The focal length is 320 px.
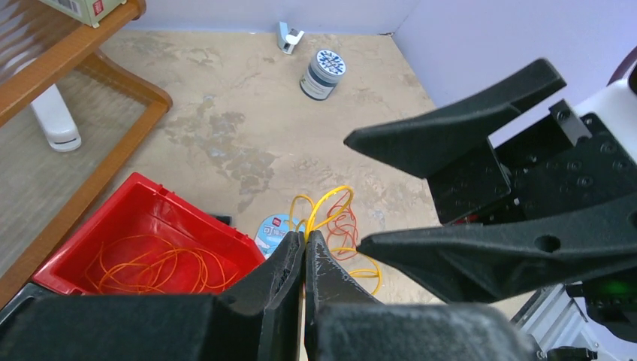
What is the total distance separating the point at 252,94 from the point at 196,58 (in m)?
0.11

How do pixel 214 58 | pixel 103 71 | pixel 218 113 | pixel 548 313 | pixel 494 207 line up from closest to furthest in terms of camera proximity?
pixel 494 207 → pixel 103 71 → pixel 218 113 → pixel 214 58 → pixel 548 313

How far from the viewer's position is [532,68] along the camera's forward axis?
181 mm

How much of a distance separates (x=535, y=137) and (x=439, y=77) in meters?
0.69

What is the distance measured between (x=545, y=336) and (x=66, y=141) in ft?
2.75

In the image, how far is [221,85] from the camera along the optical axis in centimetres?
53.6

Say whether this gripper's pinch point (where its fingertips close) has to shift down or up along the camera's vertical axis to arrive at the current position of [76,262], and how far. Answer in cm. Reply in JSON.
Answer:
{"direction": "down", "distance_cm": 4.6}

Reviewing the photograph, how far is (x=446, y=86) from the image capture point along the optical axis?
810 mm

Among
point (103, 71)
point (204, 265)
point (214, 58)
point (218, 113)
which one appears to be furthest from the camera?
point (214, 58)

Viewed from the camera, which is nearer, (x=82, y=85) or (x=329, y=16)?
(x=82, y=85)

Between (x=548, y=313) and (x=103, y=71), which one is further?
(x=548, y=313)

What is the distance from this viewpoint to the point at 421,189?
64.8 cm

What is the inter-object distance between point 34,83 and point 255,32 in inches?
17.47

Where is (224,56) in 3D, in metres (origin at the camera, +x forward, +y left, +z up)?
(0.566, 0.175, 0.224)

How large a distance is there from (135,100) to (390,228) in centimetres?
44.6

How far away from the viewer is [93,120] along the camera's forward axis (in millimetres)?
416

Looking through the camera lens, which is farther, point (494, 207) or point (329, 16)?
point (329, 16)

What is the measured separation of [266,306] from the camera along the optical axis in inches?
2.56

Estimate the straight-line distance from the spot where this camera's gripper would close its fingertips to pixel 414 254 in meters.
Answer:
0.05

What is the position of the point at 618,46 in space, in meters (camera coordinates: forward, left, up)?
(0.549, -0.506, 0.235)

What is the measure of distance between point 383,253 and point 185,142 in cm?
39.4

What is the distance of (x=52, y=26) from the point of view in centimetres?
29.2

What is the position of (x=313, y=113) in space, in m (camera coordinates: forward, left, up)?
(0.604, 0.018, 0.130)

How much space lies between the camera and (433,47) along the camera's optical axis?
81.5 centimetres

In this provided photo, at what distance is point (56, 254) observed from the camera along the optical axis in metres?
0.27

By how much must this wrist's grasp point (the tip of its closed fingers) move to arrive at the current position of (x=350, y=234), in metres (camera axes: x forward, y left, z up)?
(0.376, -0.052, -0.057)

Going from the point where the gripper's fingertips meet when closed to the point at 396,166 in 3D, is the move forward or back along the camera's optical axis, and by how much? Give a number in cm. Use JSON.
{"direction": "forward", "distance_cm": 6.8}
